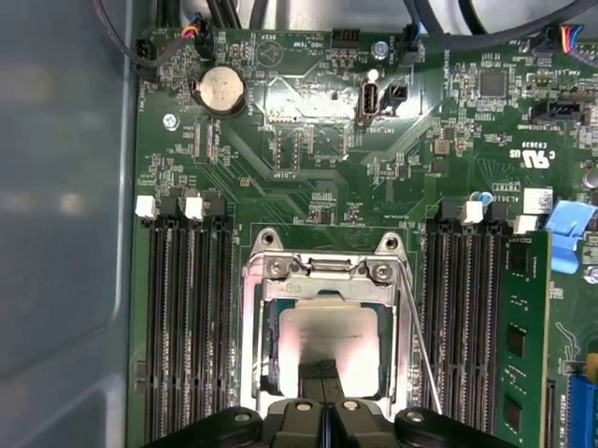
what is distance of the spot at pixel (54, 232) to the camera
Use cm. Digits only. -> 12.1
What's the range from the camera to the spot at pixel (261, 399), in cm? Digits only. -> 15.6
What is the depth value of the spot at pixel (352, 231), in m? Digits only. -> 0.168
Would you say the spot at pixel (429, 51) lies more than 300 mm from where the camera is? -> No.
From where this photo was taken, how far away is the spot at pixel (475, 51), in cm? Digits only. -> 16.8
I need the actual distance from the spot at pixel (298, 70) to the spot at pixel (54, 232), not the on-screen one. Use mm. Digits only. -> 119
